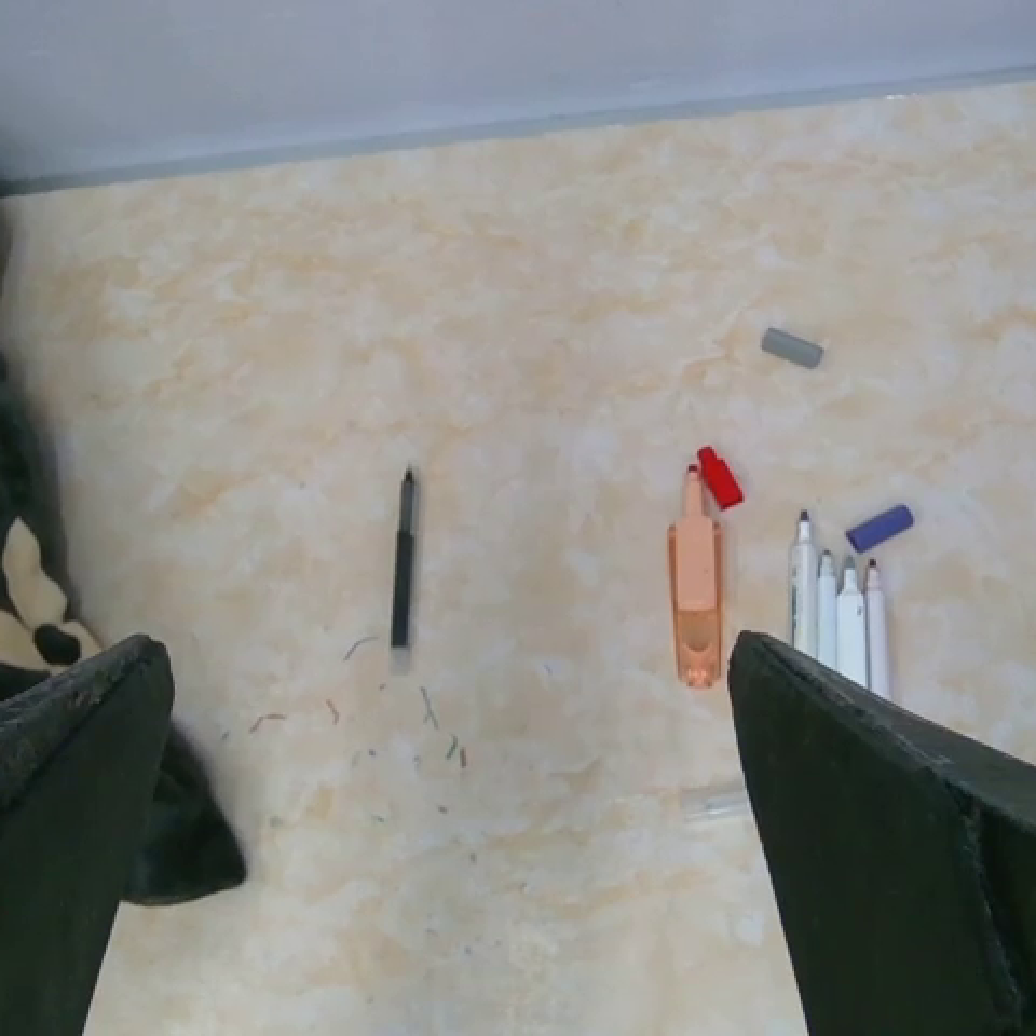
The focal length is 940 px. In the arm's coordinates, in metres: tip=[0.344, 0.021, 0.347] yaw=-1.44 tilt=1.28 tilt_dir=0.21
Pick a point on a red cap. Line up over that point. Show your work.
Red cap: pixel (717, 480)
Spot straight below the gripper: (646, 831)
Error right in the image ≈ 0.050 m
Error up in the image ≈ 0.171 m
Image right, in the arm's axes = (cos(yaw), sin(yaw)) = (cos(-1.44), sin(-1.44)) = (0.130, -0.991)
Image up, in the arm's axes = (-sin(yaw), cos(yaw)) = (0.991, 0.130)
Move = error right × image right + error up × image up = 0.050 × (0.130, -0.991) + 0.171 × (0.991, 0.130) = (0.176, -0.027) m
Target = tip + move = (0.344, 0.021) + (0.176, -0.027) = (0.520, -0.006) m
Length of the move = √(0.176² + (-0.027)²) = 0.178 m
Already lined up (within 0.02 m)? 0.178 ≥ 0.02, so no
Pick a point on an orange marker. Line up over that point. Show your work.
Orange marker: pixel (696, 596)
Spot straight below the gripper: (646, 831)
Error right in the image ≈ 0.034 m
Error up in the image ≈ 0.110 m
Image right, in the arm's axes = (cos(yaw), sin(yaw)) = (cos(-1.44), sin(-1.44)) = (0.130, -0.991)
Image up, in the arm's axes = (-sin(yaw), cos(yaw)) = (0.991, 0.130)
Move = error right × image right + error up × image up = 0.034 × (0.130, -0.991) + 0.110 × (0.991, 0.130) = (0.113, -0.019) m
Target = tip + move = (0.344, 0.021) + (0.113, -0.019) = (0.457, 0.002) m
Length of the move = √(0.113² + (-0.019)²) = 0.115 m
Already lined up (within 0.02 m)? 0.115 ≥ 0.02, so no
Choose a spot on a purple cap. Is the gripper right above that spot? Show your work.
Purple cap: pixel (879, 529)
Spot straight below the gripper: (646, 831)
Error right in the image ≈ 0.125 m
Error up in the image ≈ 0.137 m
Image right, in the arm's axes = (cos(yaw), sin(yaw)) = (cos(-1.44), sin(-1.44)) = (0.130, -0.991)
Image up, in the arm's axes = (-sin(yaw), cos(yaw)) = (0.991, 0.130)
Move = error right × image right + error up × image up = 0.125 × (0.130, -0.991) + 0.137 × (0.991, 0.130) = (0.152, -0.106) m
Target = tip + move = (0.344, 0.021) + (0.152, -0.106) = (0.496, -0.085) m
Length of the move = √(0.152² + (-0.106)²) = 0.185 m
Lined up (within 0.02 m)? 0.185 ≥ 0.02, so no
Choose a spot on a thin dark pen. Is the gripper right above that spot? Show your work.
Thin dark pen: pixel (404, 560)
Spot straight below the gripper: (646, 831)
Error right in the image ≈ -0.123 m
Error up in the image ≈ 0.147 m
Image right, in the arm's axes = (cos(yaw), sin(yaw)) = (cos(-1.44), sin(-1.44)) = (0.130, -0.991)
Image up, in the arm's axes = (-sin(yaw), cos(yaw)) = (0.991, 0.130)
Move = error right × image right + error up × image up = -0.123 × (0.130, -0.991) + 0.147 × (0.991, 0.130) = (0.130, 0.141) m
Target = tip + move = (0.344, 0.021) + (0.130, 0.141) = (0.474, 0.162) m
Length of the move = √(0.130² + 0.141²) = 0.192 m
Lined up (within 0.02 m)? 0.192 ≥ 0.02, so no
